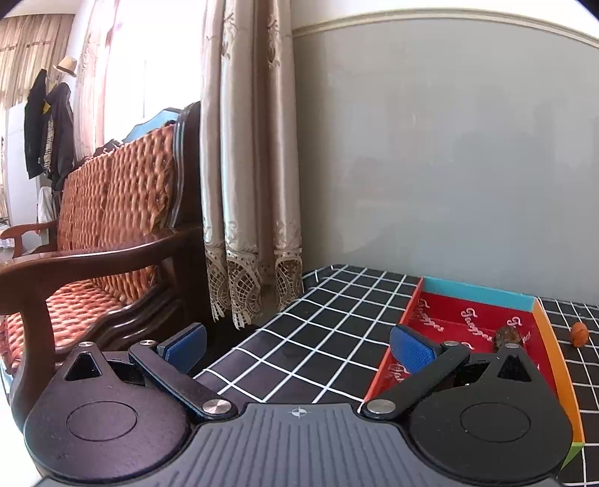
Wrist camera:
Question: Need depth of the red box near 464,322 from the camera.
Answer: about 32 centimeters

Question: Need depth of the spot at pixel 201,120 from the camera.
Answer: about 49 centimeters

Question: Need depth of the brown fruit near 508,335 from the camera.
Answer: about 24 centimeters

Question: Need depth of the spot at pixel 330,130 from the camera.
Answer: about 55 centimeters

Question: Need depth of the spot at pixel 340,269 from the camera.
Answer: about 53 centimeters

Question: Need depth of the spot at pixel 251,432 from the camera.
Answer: about 5 centimeters

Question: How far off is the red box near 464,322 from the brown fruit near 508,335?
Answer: about 8 centimeters

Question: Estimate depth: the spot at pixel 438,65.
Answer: about 39 centimeters

